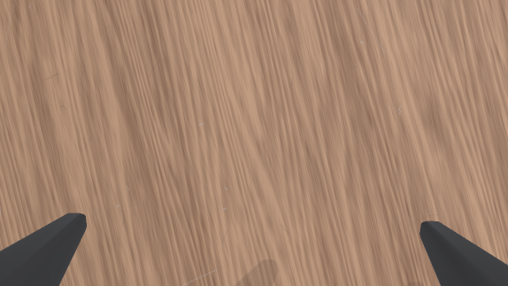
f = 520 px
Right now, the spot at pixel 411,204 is 8.3 cm from the gripper tips.
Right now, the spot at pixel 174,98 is 9.1 cm from the gripper tips.
